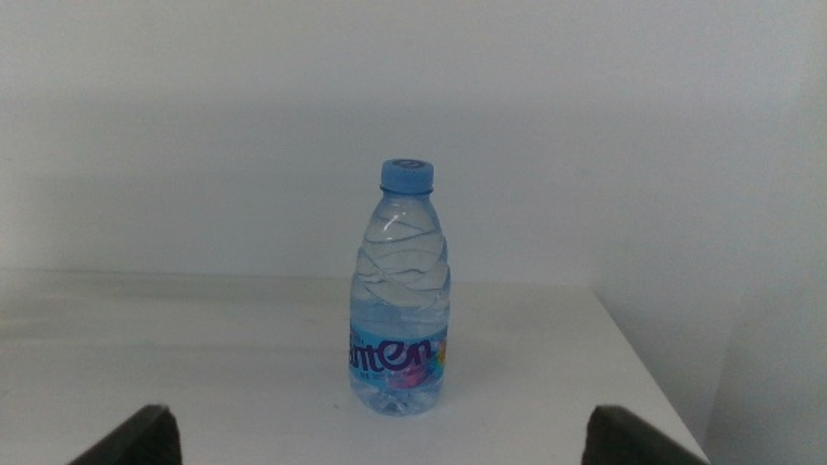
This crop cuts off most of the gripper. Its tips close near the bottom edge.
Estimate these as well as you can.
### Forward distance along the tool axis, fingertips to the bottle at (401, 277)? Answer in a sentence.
For the fingertips to be even with the bottle at (401, 277), the arm must advance 29.8cm.

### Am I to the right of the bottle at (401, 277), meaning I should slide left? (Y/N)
N

